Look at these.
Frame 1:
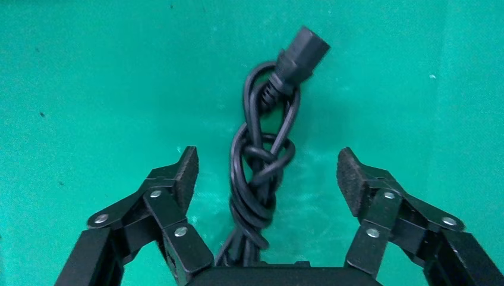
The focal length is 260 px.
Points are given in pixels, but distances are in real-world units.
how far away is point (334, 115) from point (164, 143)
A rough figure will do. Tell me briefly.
Roughly 0.13 m.
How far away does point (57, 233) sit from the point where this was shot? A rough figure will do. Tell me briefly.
About 0.21 m from the camera.
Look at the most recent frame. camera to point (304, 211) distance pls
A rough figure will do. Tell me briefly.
Estimated at 0.21 m.
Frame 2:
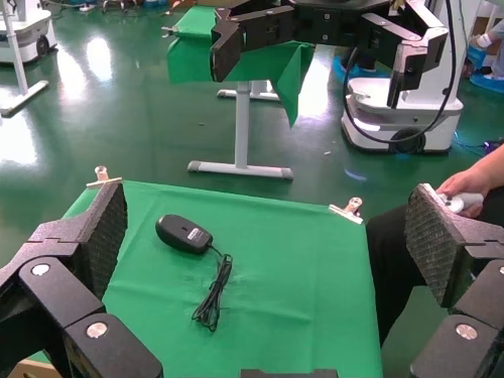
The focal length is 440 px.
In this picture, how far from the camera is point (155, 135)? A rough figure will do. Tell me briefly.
Depth: 2.91 m.
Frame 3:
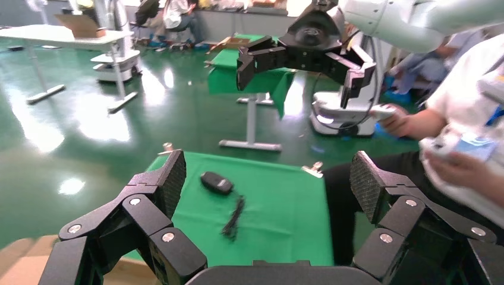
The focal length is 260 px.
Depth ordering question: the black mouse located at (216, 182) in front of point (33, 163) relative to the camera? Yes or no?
Yes
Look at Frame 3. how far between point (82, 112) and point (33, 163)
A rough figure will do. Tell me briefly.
That's roughly 0.98 m.
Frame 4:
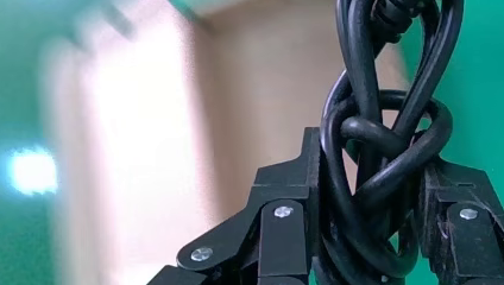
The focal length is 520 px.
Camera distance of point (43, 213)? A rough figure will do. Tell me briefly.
That's 0.62 m.
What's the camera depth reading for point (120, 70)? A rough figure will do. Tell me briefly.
0.58 m, roughly.
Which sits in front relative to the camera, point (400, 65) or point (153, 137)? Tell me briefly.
It looks like point (400, 65) is nearer.
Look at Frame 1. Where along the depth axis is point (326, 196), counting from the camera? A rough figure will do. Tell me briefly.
It's roughly 0.21 m from the lens.
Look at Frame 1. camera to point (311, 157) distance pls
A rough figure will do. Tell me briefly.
Somewhere near 0.20 m.
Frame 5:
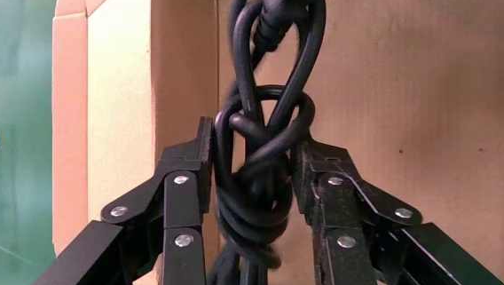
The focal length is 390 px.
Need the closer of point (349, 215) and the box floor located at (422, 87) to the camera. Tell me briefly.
Going with point (349, 215).
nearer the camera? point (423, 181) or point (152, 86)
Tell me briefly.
I'd say point (423, 181).
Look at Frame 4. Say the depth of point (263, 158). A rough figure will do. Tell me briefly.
Approximately 0.51 m.
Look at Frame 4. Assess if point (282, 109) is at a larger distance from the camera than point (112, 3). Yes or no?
No
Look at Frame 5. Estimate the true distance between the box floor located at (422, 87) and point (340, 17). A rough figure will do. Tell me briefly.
Around 0.06 m, point to point.
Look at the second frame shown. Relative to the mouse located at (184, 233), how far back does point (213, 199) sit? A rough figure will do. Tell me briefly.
0.13 m farther.
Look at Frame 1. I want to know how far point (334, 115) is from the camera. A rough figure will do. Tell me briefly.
Around 0.20 m.
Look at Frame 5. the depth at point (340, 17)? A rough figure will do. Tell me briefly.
Around 0.22 m.
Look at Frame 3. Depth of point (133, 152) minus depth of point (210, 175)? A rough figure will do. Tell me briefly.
Point (133, 152) sits 1.61 m further back.
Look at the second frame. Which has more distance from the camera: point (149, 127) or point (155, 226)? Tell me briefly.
Probably point (149, 127).
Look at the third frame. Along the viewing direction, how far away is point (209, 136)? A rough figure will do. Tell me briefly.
Approximately 2.73 m.
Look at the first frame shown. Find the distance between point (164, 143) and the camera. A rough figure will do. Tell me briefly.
Close to 0.20 m.
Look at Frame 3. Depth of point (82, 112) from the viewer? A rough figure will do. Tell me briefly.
That's 3.03 m.
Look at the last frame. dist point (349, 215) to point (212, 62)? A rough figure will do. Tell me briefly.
Straight line: 0.18 m.
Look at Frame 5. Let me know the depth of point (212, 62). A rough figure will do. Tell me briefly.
I'd estimate 0.26 m.
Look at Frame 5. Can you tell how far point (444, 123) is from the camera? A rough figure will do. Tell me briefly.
Around 0.19 m.
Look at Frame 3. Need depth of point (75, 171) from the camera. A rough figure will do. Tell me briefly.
I'd estimate 2.17 m.
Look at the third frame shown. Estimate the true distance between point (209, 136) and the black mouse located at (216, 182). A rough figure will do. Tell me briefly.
Straight line: 1.98 m.
